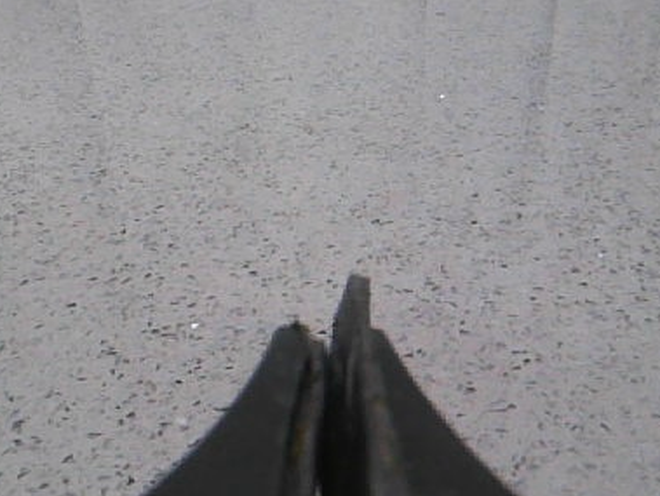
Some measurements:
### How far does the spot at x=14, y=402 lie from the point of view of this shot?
8.6 inches.

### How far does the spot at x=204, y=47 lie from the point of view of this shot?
17.7 inches.

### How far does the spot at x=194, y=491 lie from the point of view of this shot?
2.8 inches.

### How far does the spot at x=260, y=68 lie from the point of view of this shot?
16.5 inches.

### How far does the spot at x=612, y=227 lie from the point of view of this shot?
11.2 inches.

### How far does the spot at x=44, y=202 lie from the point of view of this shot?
12.0 inches.

